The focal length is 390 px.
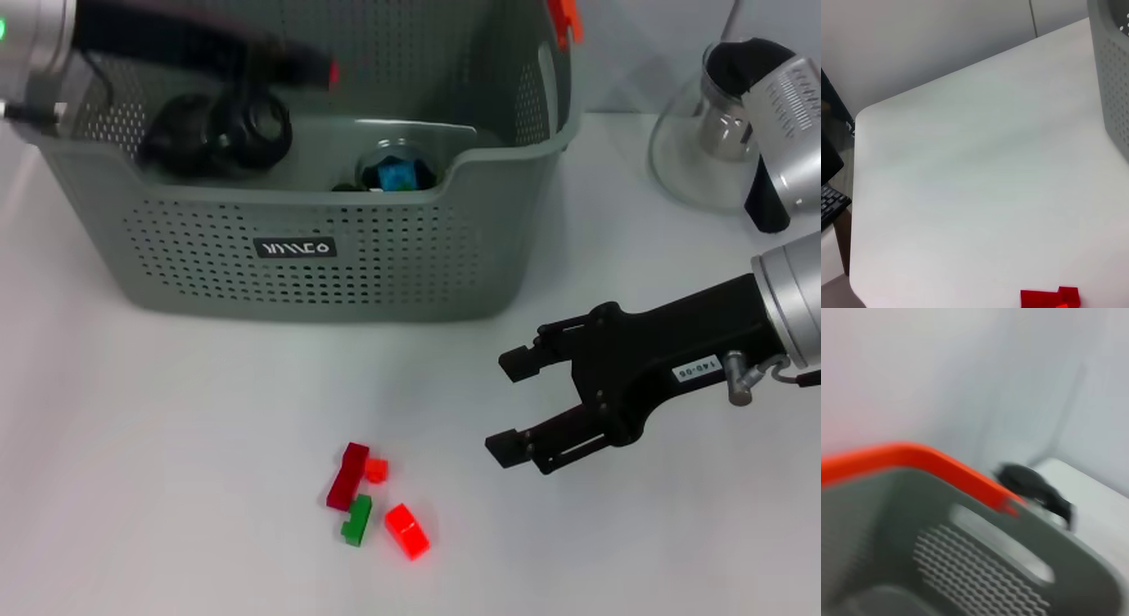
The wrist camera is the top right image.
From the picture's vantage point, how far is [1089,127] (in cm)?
48.1

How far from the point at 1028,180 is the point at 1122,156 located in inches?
4.05

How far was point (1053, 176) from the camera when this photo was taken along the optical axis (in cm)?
43.8

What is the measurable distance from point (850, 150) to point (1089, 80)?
1.597m

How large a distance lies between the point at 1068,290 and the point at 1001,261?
70 millimetres

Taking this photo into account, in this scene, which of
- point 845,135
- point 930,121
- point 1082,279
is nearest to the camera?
point 1082,279

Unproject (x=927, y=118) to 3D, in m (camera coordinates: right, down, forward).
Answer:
(-0.076, -0.055, 0.612)

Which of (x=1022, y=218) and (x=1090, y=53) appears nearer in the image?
(x=1022, y=218)

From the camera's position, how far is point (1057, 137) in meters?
0.487

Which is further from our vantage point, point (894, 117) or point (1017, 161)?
point (894, 117)

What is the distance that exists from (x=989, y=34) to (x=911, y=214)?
397mm

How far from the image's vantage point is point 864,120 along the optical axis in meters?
0.672

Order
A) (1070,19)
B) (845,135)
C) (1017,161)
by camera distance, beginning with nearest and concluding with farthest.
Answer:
1. (1017,161)
2. (1070,19)
3. (845,135)

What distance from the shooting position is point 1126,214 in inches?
14.76

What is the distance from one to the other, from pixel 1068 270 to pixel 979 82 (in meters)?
0.380

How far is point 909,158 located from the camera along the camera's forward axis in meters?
0.547

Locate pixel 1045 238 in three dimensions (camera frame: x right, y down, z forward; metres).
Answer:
(0.068, 0.082, 0.381)

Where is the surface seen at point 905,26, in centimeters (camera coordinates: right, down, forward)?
(-12.0, -22.1, 67.6)

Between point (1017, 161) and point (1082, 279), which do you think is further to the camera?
point (1017, 161)

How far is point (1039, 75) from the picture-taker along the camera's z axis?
608 mm

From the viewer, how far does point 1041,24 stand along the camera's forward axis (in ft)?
2.367

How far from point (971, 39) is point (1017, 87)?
6.63 inches

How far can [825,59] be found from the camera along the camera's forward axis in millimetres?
690
